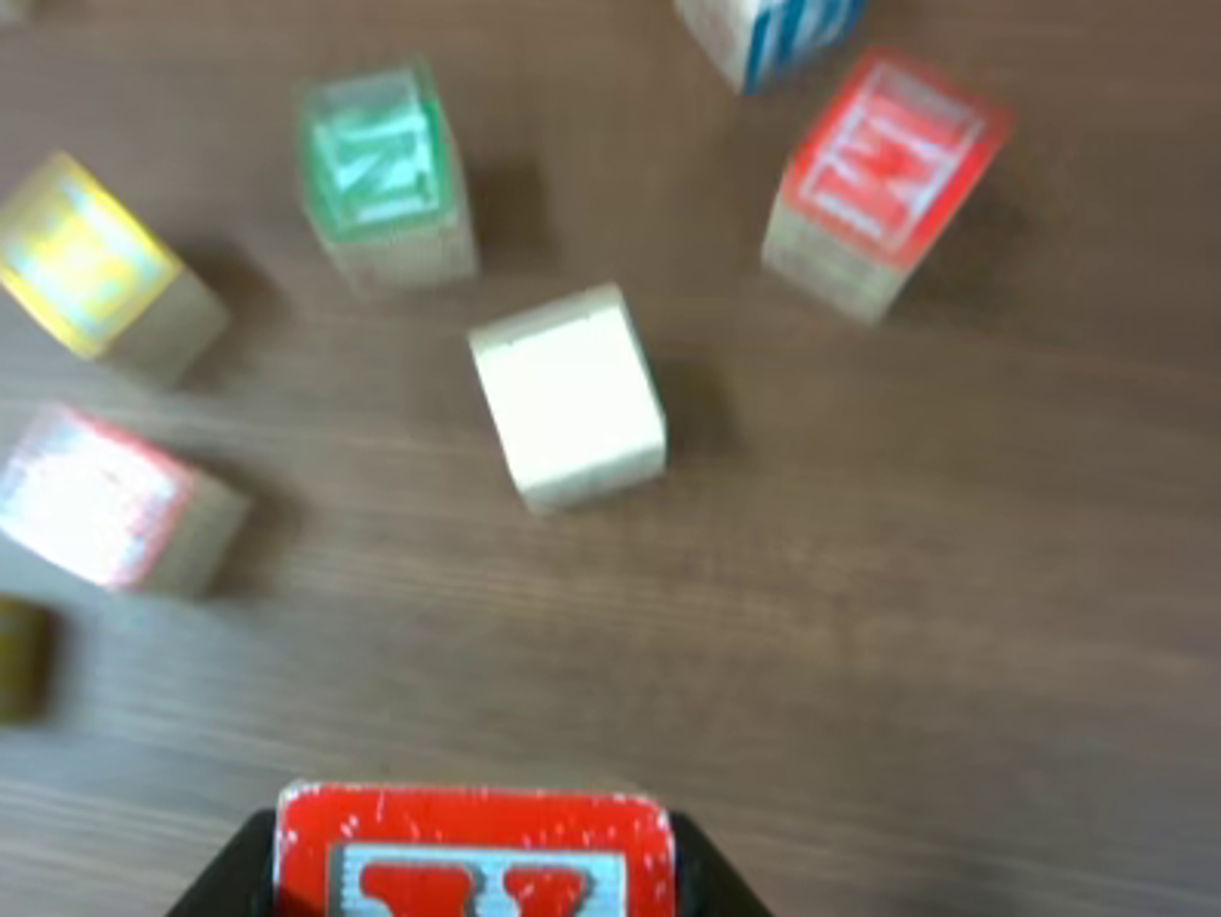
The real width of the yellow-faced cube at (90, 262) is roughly 3.1 cm.
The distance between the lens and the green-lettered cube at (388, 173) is 20.8 cm.
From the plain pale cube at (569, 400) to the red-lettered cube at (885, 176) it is 7.4 cm.
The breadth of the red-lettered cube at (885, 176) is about 3.2 cm.
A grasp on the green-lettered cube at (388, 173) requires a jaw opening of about 3.5 cm.
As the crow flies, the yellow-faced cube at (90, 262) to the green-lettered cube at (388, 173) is 6.8 cm.
